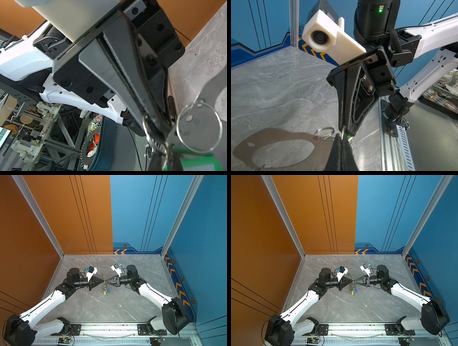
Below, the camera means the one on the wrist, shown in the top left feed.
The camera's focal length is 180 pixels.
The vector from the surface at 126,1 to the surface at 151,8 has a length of 2cm.
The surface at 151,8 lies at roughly 15cm from the camera.
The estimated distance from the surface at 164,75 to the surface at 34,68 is 31cm.
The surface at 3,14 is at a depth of 73cm.
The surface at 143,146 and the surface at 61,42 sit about 45cm from each other.
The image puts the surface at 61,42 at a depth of 26cm.
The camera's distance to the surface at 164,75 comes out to 15cm.
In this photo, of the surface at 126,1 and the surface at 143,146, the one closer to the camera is the surface at 126,1.
